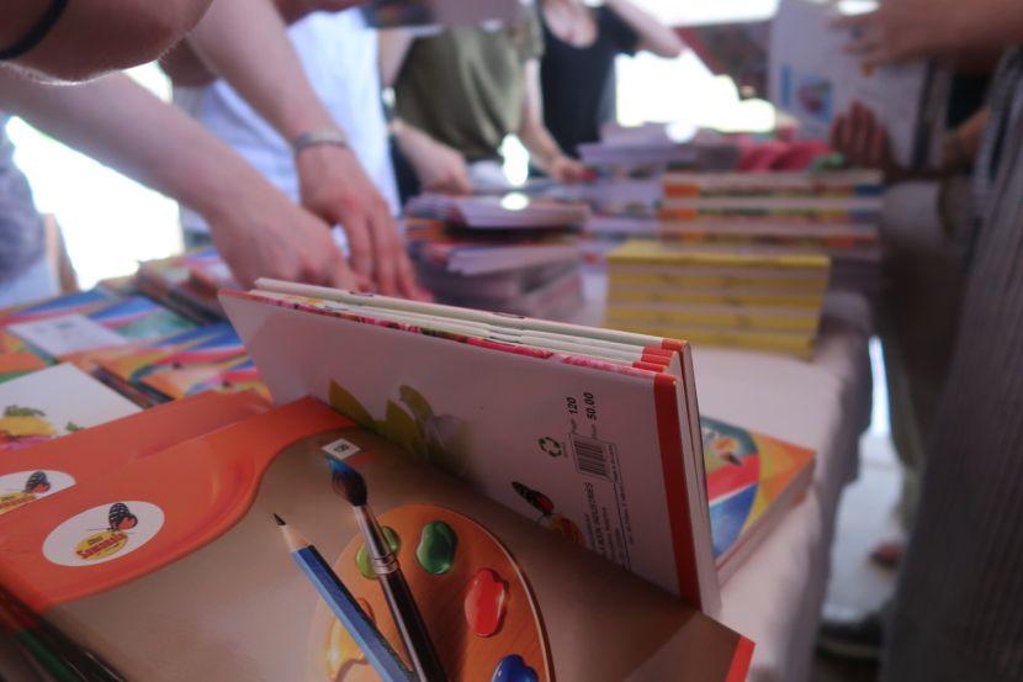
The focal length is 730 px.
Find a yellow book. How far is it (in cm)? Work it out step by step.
Position in the image: (714, 257)
Edge pixels: (613, 252), (830, 262)
Size in the image = √((830 - 613)² + (262 - 252)²) = 217 px
Real size ≈ 21.6 cm
Depth = focal length × real size / size in the image = 730 × 21.6 / 217 = 72.7 cm
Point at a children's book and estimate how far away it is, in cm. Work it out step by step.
Position in the image: (513, 413)
Edge pixels: (221, 295), (705, 498)
Size in the image = √((705 - 221)² + (498 - 295)²) = 525 px
Real size ≈ 23.9 cm
Depth = focal length × real size / size in the image = 730 × 23.9 / 525 = 33.2 cm
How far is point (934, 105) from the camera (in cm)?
76.4
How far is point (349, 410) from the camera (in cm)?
41.5
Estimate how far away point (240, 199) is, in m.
0.598
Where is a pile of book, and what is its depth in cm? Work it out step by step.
Position in the image: (783, 215)
Edge pixels: (664, 197), (876, 230)
Size in the image = √((876 - 664)² + (230 - 197)²) = 215 px
Real size ≈ 22.5 cm
Depth = focal length × real size / size in the image = 730 × 22.5 / 215 = 76.4 cm
